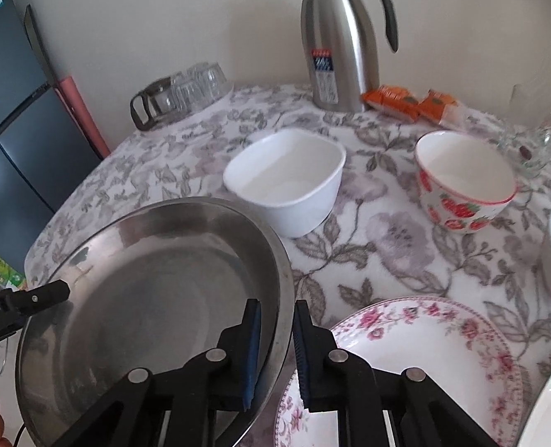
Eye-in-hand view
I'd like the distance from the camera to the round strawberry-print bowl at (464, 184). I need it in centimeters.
approx. 24.3 cm
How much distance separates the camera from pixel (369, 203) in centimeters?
approx. 25.9 cm
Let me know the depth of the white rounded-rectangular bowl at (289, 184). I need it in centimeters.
approx. 29.8 cm
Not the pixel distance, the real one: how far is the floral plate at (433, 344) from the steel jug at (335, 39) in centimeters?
approx. 41.1 cm
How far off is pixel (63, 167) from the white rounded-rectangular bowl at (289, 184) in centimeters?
approx. 140.2 cm
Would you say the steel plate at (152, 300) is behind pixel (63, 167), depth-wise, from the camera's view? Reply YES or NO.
NO
